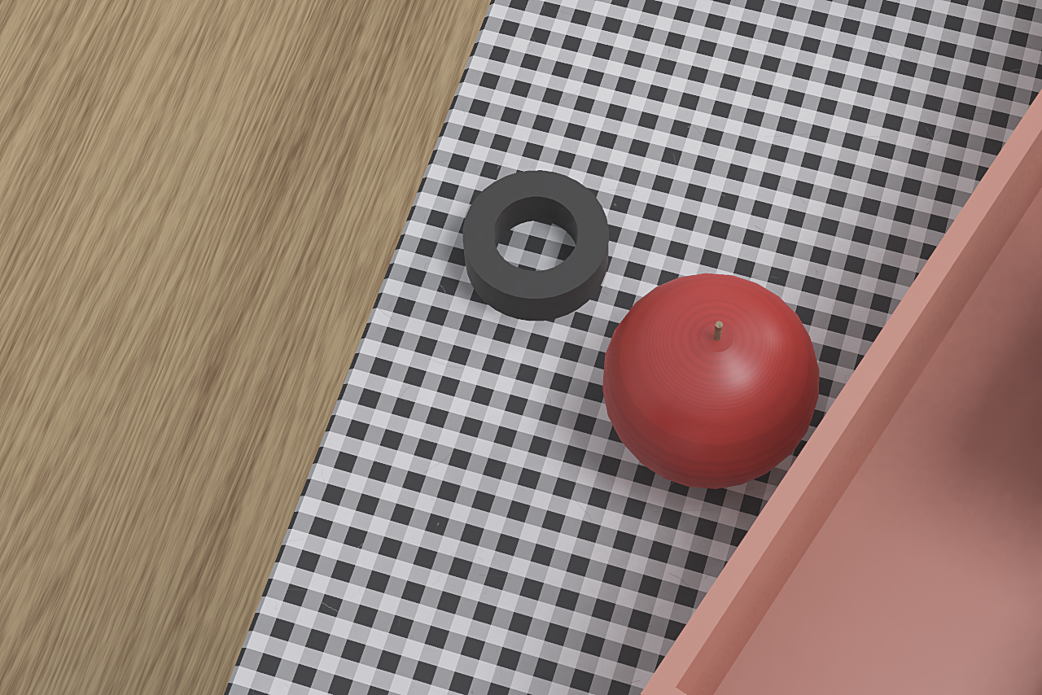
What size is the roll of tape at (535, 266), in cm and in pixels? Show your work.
Physical size ≈ 5.9 cm
Opposite edges: (535, 170), (535, 320)
Size in the image = 320 - 170 = 150 px
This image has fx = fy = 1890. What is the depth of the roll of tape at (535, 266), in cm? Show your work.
Depth = focal length × physical size / size in the image = 1890 × 5.9 / 150 = 74.3 cm
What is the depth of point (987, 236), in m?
0.65
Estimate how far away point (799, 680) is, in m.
0.66
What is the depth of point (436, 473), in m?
0.69
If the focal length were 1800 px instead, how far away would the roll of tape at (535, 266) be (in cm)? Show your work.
Depth = focal length × physical size / size in the image = 1800 × 5.9 / 150 = 70.8 cm
